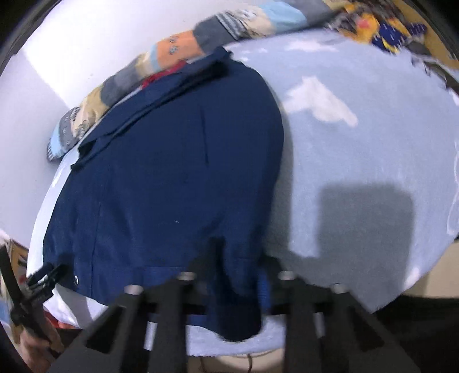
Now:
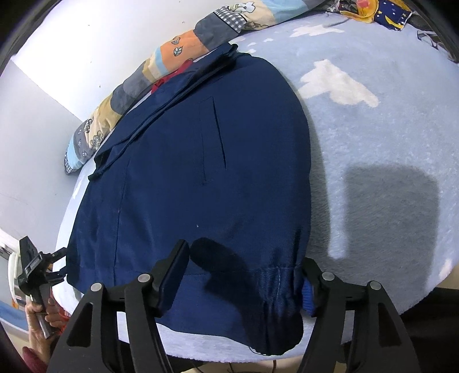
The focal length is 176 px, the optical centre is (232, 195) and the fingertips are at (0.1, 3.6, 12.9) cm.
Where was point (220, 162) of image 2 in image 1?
[202, 163]
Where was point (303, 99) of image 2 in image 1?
[285, 113]
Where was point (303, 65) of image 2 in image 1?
[292, 79]
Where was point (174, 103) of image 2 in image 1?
[163, 102]
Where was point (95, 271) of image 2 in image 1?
[72, 263]
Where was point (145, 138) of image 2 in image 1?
[131, 134]
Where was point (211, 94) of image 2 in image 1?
[199, 98]
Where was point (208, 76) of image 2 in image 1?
[198, 80]
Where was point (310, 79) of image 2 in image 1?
[295, 94]
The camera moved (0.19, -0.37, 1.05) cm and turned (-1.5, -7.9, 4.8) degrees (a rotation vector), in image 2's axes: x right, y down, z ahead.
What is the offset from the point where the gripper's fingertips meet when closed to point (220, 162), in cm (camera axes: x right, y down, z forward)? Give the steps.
In image 1: (202, 163)
Lens distortion: small
Corrected for the turn = (202, 163) rotated by (1.5, 7.9, -4.8) degrees = (224, 160)
Shift in x = 224 − 220 = 4 px, too small to triangulate
Estimated depth ≈ 14.6 cm
Right of the camera = (x − centre x) × depth ÷ focal length = (220 − 232) × 14.6 ÷ 176 = -1.0 cm
Down from the camera = (y − centre y) × depth ÷ focal length = (162 − 195) × 14.6 ÷ 176 = -2.7 cm
Offset = (right, down, depth) − fingertips = (-1.0, -2.7, 14.6) − (0.1, 3.6, 12.9) = (-1.1, -6.3, 1.7) cm
Between the fingers? no
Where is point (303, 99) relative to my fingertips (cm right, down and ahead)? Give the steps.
In image 1: (285, 113)
Lens distortion: too large to triangulate
Estimated depth ≈ 13.9 cm
Right of the camera ≈ 6.7 cm
Down from the camera ≈ -9.1 cm
Offset = (right, down, depth) − fingertips = (6.7, -9.1, 13.9) − (0.1, 3.6, 12.9) = (6.6, -12.7, 1.0) cm
Between the fingers? no
